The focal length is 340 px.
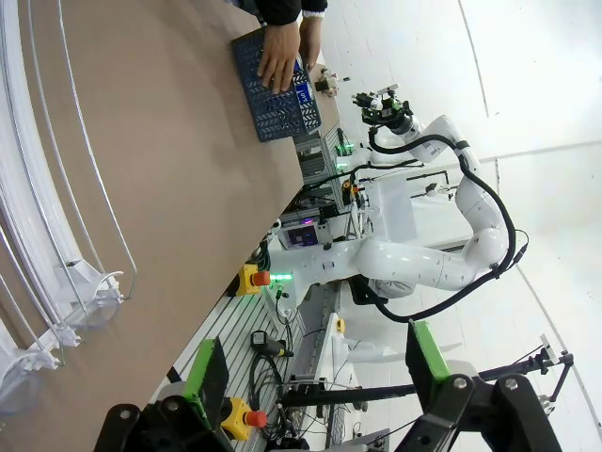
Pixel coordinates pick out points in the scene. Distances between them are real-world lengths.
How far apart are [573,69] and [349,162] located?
11.560 feet

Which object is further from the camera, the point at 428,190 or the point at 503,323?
the point at 428,190

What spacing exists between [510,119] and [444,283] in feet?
12.724

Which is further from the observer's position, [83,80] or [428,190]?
[428,190]

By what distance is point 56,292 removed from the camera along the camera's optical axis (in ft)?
0.845

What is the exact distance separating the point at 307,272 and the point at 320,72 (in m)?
2.258

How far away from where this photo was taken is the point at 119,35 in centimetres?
37.8

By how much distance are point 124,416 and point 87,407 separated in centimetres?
27.5

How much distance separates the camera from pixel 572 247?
3471 millimetres

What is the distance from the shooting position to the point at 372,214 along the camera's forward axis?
2.915m

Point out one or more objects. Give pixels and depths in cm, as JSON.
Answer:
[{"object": "dispenser", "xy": [39, 245], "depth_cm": 24.8}]

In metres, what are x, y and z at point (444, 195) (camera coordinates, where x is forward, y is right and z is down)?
(3.924, 1.742, -0.442)

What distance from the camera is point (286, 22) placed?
620 millimetres

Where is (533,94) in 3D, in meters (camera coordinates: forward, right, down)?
(3.408, 2.958, -1.746)

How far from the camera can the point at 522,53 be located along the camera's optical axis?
325.8 centimetres

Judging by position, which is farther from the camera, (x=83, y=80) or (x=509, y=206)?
(x=509, y=206)

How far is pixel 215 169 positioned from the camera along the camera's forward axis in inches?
23.73

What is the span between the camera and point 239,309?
0.866m
